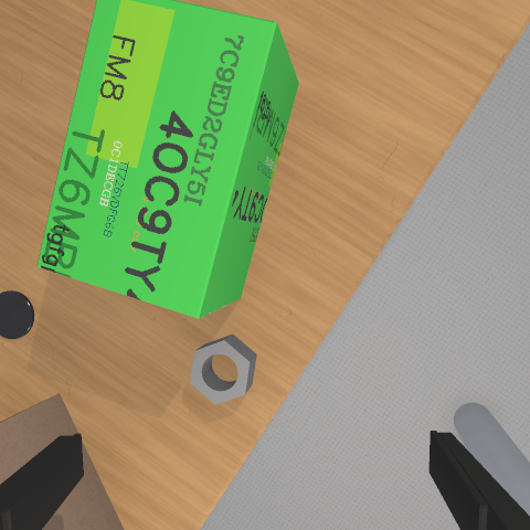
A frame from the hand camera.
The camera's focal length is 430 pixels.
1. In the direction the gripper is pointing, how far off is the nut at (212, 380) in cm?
About 6.5 centimeters along the axis.
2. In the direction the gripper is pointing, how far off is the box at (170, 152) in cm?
About 2.3 centimeters along the axis.
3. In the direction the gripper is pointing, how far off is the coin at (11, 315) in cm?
About 8.9 centimeters along the axis.
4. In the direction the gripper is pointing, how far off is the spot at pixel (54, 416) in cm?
About 7.3 centimeters along the axis.
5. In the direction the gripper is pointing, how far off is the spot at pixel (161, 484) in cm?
About 7.3 centimeters along the axis.
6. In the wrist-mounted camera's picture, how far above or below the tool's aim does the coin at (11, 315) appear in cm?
2.3 centimeters up in the tool frame.
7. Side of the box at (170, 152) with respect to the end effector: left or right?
It's left for the box at (170, 152).
